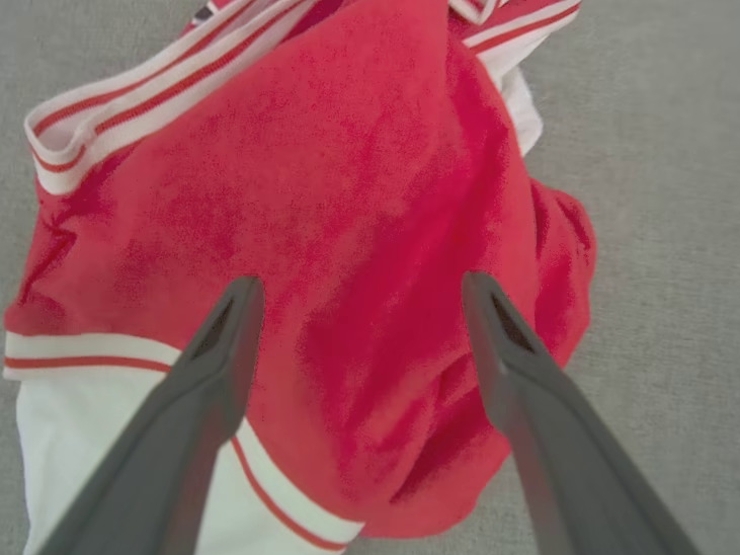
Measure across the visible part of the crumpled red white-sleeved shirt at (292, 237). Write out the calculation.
Real size ≈ 21.7 cm
Edge pixels: (34, 237), (596, 239)
Size in the image = √((596 - 34)² + (239 - 237)²) = 562 px
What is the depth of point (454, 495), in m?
0.166
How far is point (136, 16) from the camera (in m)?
0.246
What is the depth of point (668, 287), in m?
0.216
